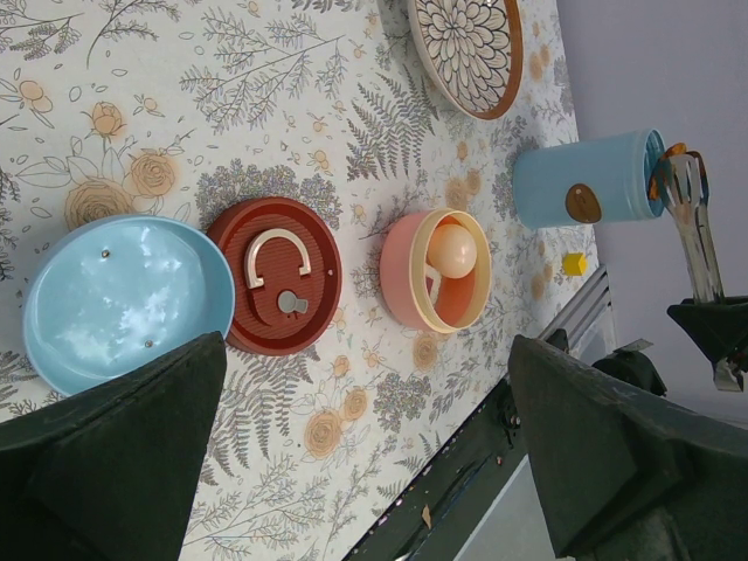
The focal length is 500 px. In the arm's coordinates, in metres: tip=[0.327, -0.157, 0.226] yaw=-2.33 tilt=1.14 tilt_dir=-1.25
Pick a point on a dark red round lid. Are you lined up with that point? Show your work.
Dark red round lid: at (275, 240)
Spot straight below the gripper: (116, 330)
Error right in the picture ≈ 0.103 m
Error up in the picture ≈ 0.063 m
Picture right, in the arm's axes = (cos(yaw), sin(yaw)) = (cos(-2.33), sin(-2.33)) = (-0.688, -0.725)
Picture up, in the arm's axes = (-sin(yaw), cos(yaw)) = (0.725, -0.688)
Move = error right × picture right + error up × picture up = 0.103 × (-0.688, -0.725) + 0.063 × (0.725, -0.688) = (-0.025, -0.118) m
New position = tip + move = (0.327, -0.157) + (-0.025, -0.118) = (0.302, -0.275) m
Length of the move = √((-0.025)² + (-0.118)²) = 0.121 m
Lined up (within 0.02 m)? 0.121 ≥ 0.02, so no
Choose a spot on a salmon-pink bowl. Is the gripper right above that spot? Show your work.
Salmon-pink bowl: at (454, 314)
Spot straight below the gripper: (116, 330)
Error right in the picture ≈ 0.304 m
Error up in the picture ≈ 0.010 m
Picture right, in the arm's axes = (cos(yaw), sin(yaw)) = (cos(-2.33), sin(-2.33)) = (-0.688, -0.725)
Picture up, in the arm's axes = (-sin(yaw), cos(yaw)) = (0.725, -0.688)
Move = error right × picture right + error up × picture up = 0.304 × (-0.688, -0.725) + 0.010 × (0.725, -0.688) = (-0.202, -0.227) m
New position = tip + move = (0.327, -0.157) + (-0.202, -0.227) = (0.125, -0.384) m
Length of the move = √((-0.202)² + (-0.227)²) = 0.304 m
Lined up (within 0.02 m)? 0.304 ≥ 0.02, so no
